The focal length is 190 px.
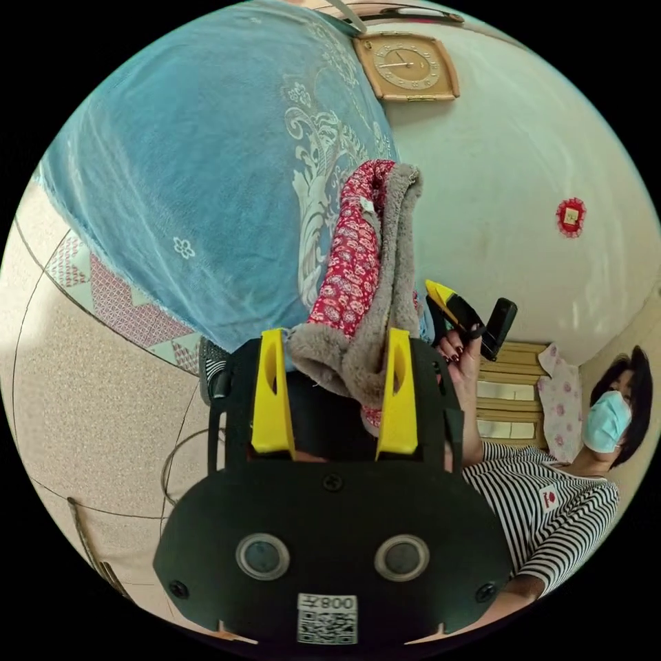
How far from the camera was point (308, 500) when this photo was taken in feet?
0.14

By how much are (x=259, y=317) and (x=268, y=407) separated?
0.16m

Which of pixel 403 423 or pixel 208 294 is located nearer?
pixel 403 423

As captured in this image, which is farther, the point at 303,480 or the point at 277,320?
the point at 277,320

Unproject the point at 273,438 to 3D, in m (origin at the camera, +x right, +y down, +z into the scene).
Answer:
(-0.022, 0.037, 0.065)

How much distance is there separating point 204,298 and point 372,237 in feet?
0.70

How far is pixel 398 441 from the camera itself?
2.49 inches

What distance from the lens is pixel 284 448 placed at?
63mm

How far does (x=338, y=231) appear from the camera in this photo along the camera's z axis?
0.22 meters

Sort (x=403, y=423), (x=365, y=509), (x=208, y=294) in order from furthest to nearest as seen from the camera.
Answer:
(x=208, y=294), (x=403, y=423), (x=365, y=509)

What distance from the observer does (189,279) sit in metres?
0.15

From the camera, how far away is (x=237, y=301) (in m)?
0.18

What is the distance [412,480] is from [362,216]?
10.57 inches

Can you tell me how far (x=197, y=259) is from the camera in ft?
0.43

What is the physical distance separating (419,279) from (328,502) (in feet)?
5.54

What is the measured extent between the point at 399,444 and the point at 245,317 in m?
0.20

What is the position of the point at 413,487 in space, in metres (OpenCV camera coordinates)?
(0.024, 0.044, 0.044)

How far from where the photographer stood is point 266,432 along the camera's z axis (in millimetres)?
66

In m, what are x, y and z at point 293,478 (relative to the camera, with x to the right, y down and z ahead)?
(-0.012, 0.042, 0.047)

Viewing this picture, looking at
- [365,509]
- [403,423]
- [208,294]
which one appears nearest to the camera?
[365,509]

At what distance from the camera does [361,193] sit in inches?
9.41

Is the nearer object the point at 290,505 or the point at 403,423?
the point at 290,505

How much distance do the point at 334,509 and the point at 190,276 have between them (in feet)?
0.66
